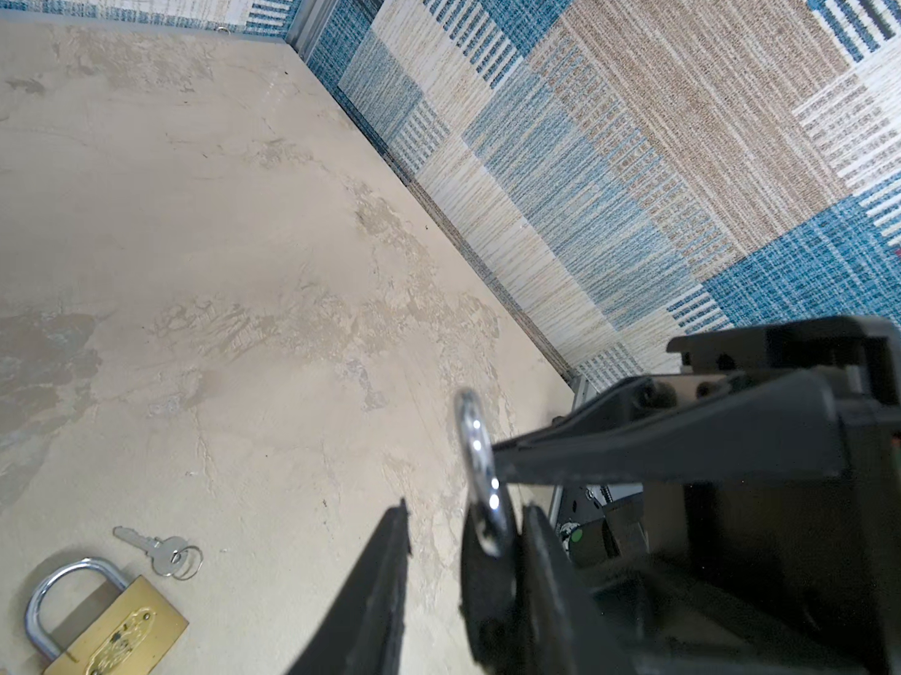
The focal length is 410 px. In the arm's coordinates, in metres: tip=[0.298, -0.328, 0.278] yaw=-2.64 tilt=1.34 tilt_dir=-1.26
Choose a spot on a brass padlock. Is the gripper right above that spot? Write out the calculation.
Brass padlock: pixel (137, 630)
Where the gripper would land: (460, 533)
Offset right in the picture: about -0.026 m
Offset up in the picture: about 0.012 m, ignoring height (the point only appears below the landing spot because of the viewpoint)
Picture right, in the arm's axes = (cos(yaw), sin(yaw)) = (cos(-2.64), sin(-2.64)) = (-0.877, -0.481)
Picture up, in the arm's axes = (-sin(yaw), cos(yaw)) = (0.481, -0.877)
Move = offset right * picture right + offset up * picture up = -0.026 * (-0.877, -0.481) + 0.012 * (0.481, -0.877) = (0.029, 0.002) m
Goal = tip + move = (0.298, -0.328) + (0.029, 0.002) = (0.327, -0.326) m
Length of the move = sqrt(0.029^2 + 0.002^2) = 0.029 m
Lined up (within 0.02 m)? 0.029 >= 0.02, so no
